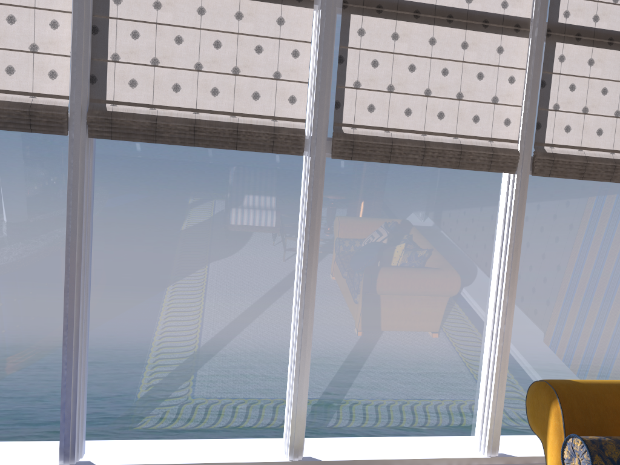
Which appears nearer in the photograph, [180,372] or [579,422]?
[579,422]

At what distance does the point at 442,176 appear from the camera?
27.5m

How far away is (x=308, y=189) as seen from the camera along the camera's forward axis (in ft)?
11.8

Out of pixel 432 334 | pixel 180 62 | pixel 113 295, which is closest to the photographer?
pixel 180 62

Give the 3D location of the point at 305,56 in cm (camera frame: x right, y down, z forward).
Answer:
(-11, -120, 353)

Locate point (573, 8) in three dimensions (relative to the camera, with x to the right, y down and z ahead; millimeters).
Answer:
(1790, -1634, 3824)

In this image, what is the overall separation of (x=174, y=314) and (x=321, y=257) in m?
7.30

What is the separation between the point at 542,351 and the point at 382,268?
877cm

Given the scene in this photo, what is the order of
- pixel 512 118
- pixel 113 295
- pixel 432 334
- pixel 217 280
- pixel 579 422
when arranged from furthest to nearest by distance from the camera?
pixel 432 334 → pixel 217 280 → pixel 113 295 → pixel 512 118 → pixel 579 422

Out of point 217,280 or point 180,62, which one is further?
point 217,280

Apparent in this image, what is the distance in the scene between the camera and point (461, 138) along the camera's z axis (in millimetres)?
3777

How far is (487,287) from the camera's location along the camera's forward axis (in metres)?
26.5

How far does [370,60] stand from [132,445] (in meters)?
4.64

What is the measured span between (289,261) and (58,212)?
10264mm

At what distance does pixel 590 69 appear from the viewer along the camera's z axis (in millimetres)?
3894

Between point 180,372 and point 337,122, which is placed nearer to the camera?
point 337,122

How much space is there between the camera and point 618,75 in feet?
12.9

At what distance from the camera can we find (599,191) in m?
26.8

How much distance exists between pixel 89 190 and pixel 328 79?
1705 millimetres

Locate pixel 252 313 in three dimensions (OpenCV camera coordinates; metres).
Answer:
(-3.20, 3.46, 24.77)

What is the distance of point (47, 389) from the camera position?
862 inches

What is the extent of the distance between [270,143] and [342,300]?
22.5 m

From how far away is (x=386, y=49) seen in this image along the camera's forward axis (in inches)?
142
